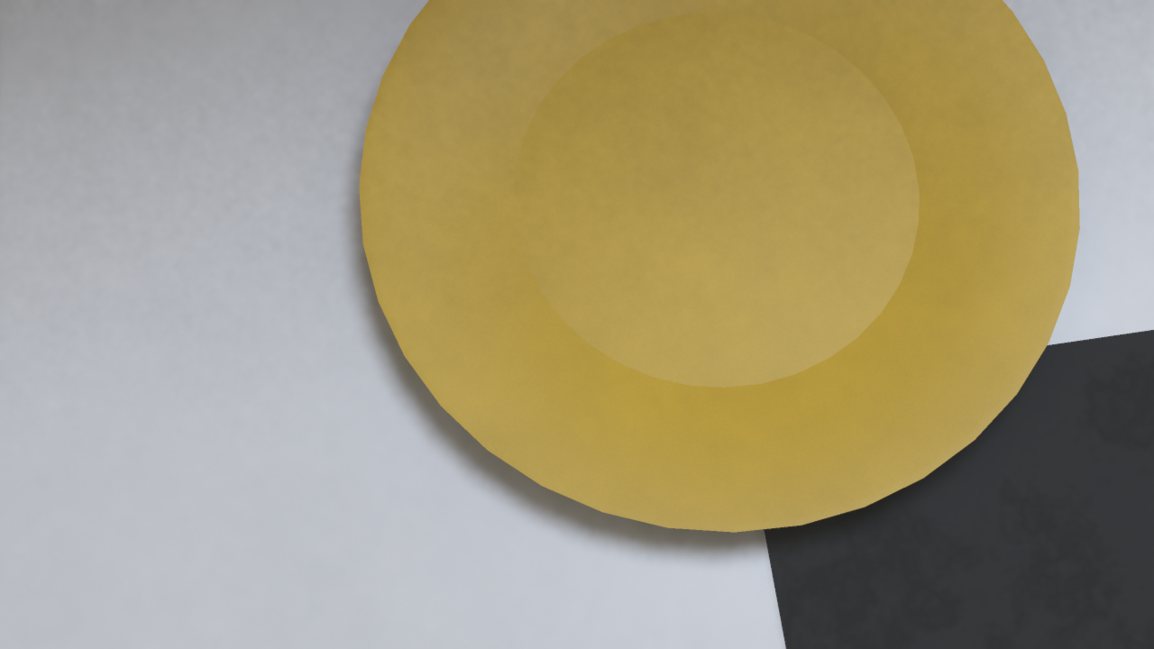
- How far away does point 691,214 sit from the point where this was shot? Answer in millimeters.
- 619 millimeters
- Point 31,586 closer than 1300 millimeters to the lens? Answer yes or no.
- Yes
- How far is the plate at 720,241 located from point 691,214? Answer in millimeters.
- 15 millimeters
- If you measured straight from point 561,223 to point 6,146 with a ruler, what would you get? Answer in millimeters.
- 205 millimeters
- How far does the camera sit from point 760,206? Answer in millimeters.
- 619 millimeters
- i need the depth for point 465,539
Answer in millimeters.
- 588 millimeters
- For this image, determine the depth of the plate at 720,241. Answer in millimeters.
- 615 millimeters
